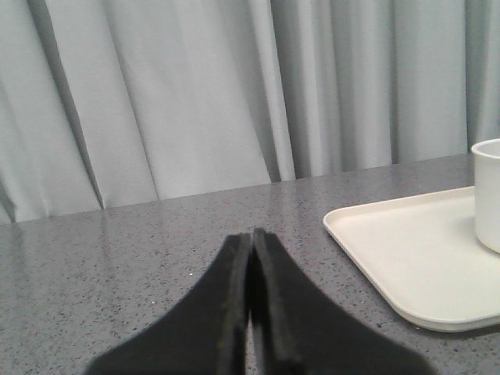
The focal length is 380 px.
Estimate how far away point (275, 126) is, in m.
0.639
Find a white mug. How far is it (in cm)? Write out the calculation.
Location: (487, 146)
Endpoints: (485, 141), (485, 244)
Span in pixels = 244 - 141 = 103 px
True span: about 9.5 cm
Distance from the camera = focal length * true span / span in pixels = 380 * 9.5 / 103 = 35.0 cm
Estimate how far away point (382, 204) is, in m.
0.450
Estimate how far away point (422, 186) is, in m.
0.532
